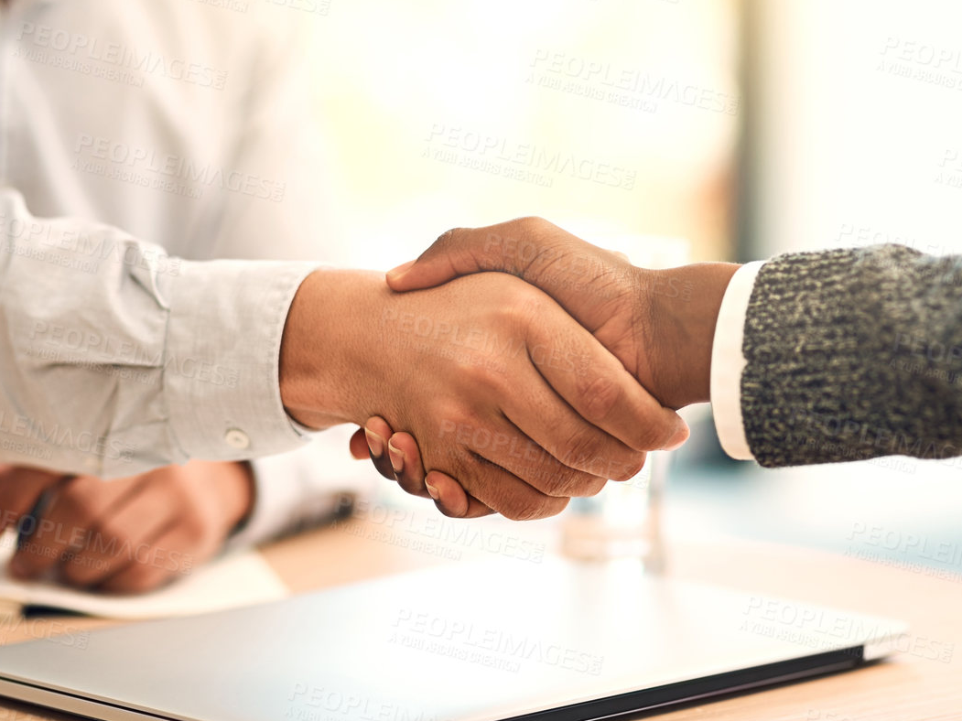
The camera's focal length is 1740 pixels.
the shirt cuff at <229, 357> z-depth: 782 millimetres
